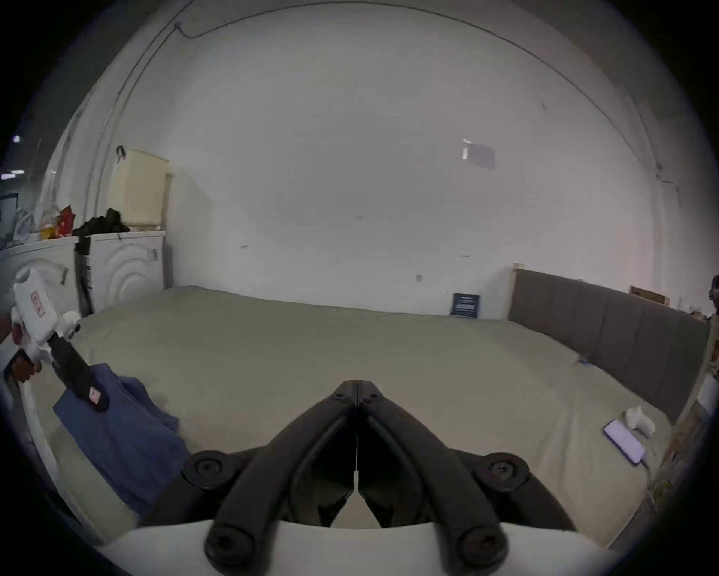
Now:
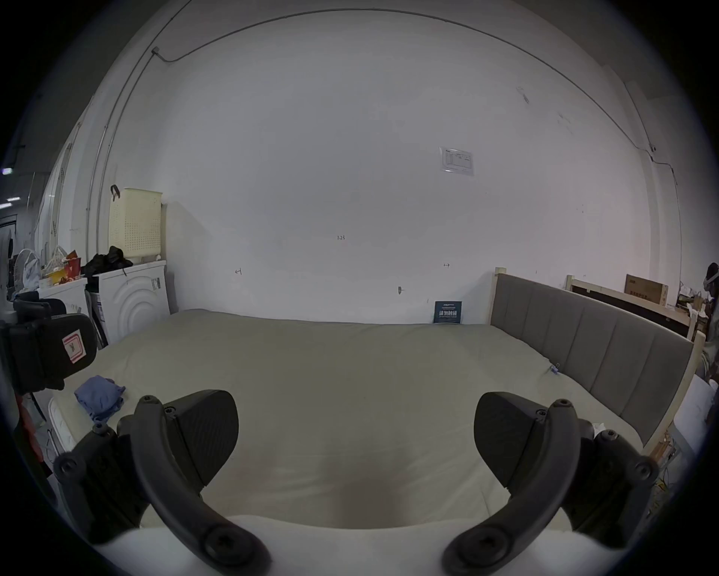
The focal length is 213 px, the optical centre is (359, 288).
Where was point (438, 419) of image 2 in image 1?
[487, 406]
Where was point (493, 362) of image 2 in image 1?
[522, 352]
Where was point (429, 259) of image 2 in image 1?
[450, 248]
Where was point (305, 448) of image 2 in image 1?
hidden
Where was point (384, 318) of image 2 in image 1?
[400, 307]
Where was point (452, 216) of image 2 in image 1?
[474, 207]
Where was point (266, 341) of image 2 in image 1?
[271, 320]
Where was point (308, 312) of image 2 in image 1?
[317, 296]
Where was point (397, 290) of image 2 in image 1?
[415, 278]
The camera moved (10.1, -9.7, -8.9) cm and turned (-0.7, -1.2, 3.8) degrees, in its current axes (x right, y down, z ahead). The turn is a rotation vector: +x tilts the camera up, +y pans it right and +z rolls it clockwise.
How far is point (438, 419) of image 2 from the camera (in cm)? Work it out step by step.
Same point in image 1: (487, 406)
Lens distortion: too large to triangulate
Estimated depth ≈ 45.1 cm
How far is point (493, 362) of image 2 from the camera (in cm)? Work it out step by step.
Same point in image 1: (522, 352)
Lens distortion: too large to triangulate
Estimated depth ≈ 68.1 cm
